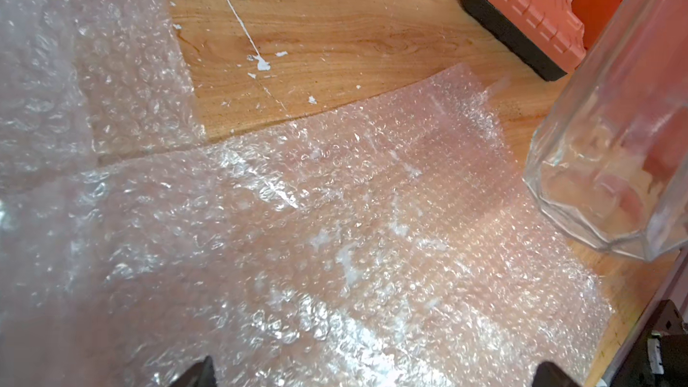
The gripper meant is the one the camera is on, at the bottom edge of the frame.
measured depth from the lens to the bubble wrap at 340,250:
22.1 cm
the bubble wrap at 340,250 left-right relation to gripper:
left
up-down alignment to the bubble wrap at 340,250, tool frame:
4.4 cm down
